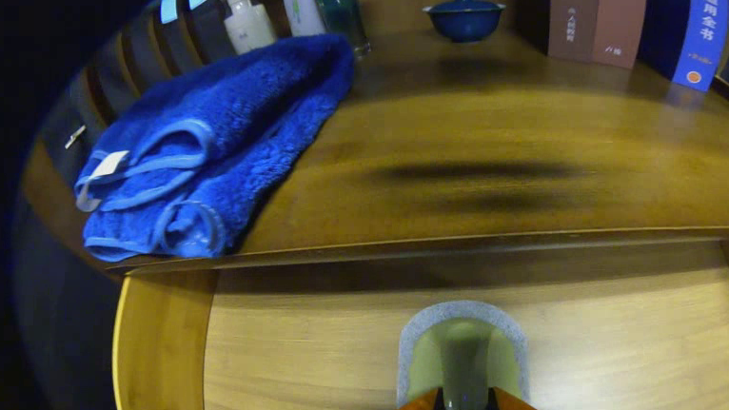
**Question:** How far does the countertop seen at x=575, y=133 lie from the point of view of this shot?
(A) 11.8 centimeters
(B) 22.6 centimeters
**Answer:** A

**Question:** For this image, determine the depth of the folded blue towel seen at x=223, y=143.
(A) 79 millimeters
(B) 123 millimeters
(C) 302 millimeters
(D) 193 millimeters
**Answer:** B

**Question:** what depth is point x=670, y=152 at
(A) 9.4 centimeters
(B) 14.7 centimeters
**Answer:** A

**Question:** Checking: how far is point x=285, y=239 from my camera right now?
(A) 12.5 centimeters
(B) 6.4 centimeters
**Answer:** A

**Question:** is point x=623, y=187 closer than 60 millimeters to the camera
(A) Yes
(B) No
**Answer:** B

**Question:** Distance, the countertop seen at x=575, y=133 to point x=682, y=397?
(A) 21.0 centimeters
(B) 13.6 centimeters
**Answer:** A

